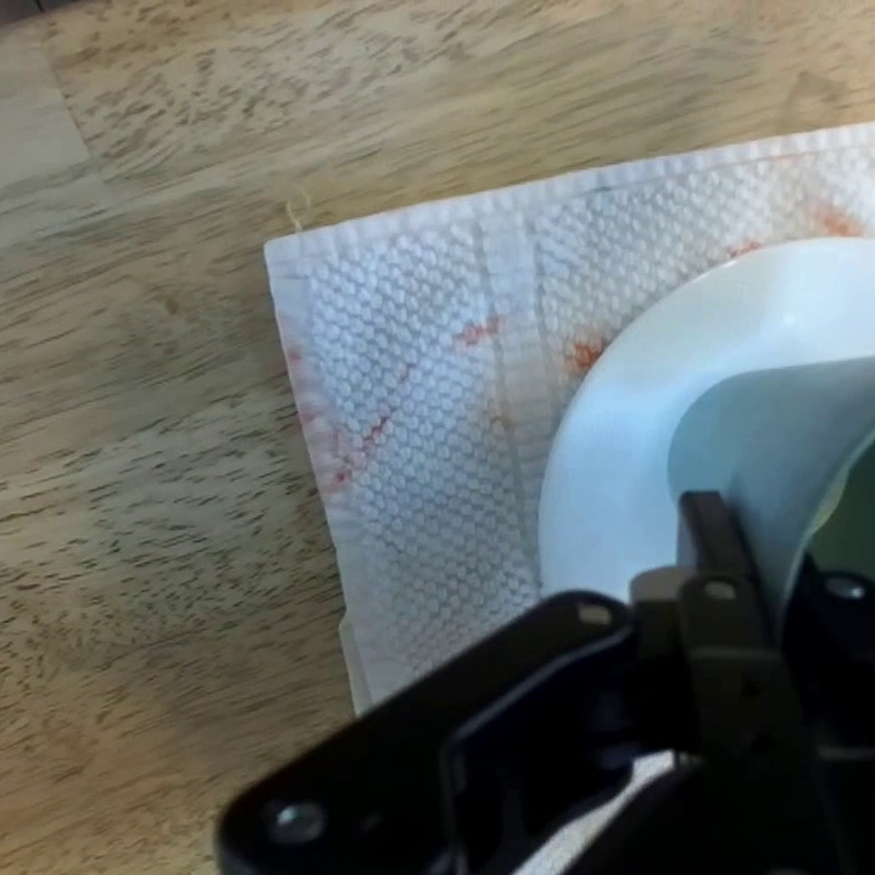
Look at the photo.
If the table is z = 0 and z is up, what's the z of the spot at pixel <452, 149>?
0 cm
